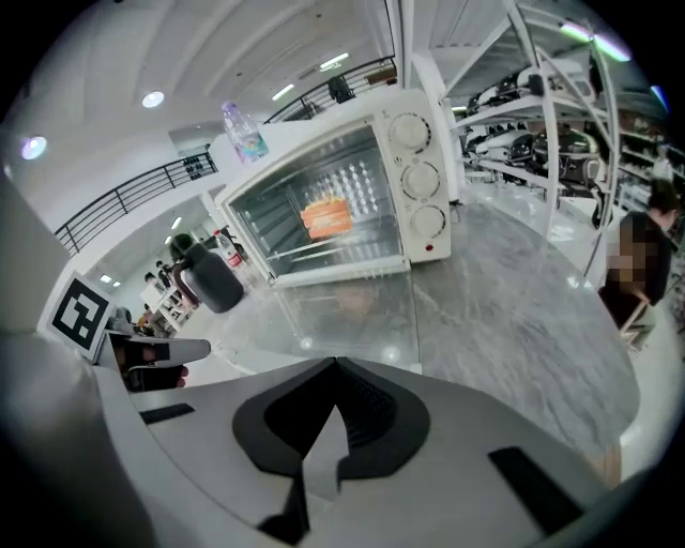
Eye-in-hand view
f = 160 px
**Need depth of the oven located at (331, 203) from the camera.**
Somewhere near 29.3 cm.

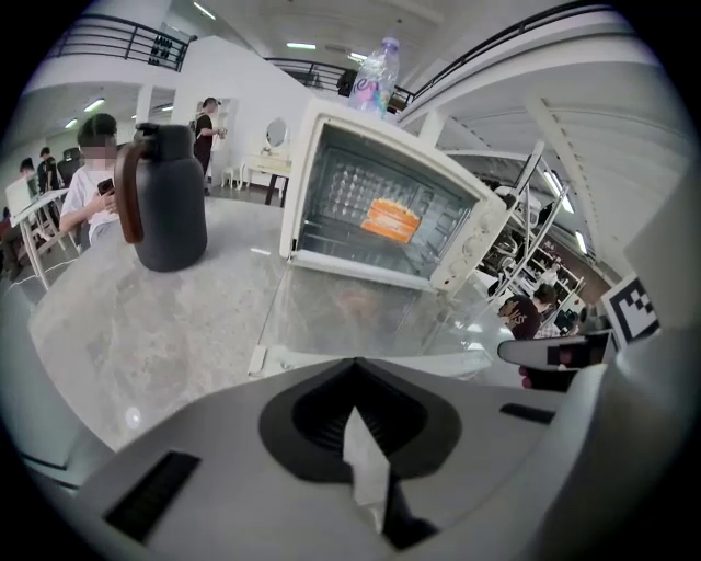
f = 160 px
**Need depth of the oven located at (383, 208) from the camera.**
Somewhere near 31.1 cm.

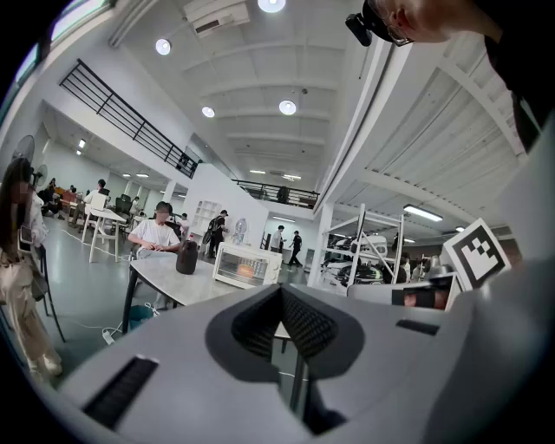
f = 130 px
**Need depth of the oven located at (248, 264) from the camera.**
Somewhere near 83.8 cm.

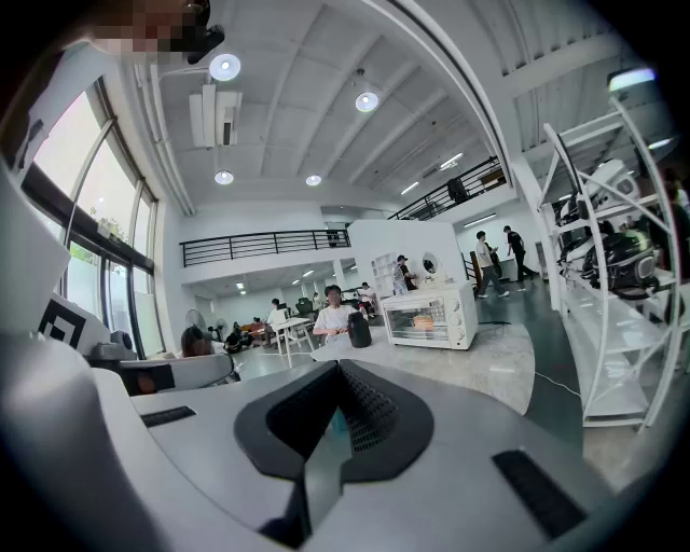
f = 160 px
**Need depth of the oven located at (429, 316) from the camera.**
Somewhere near 70.9 cm.

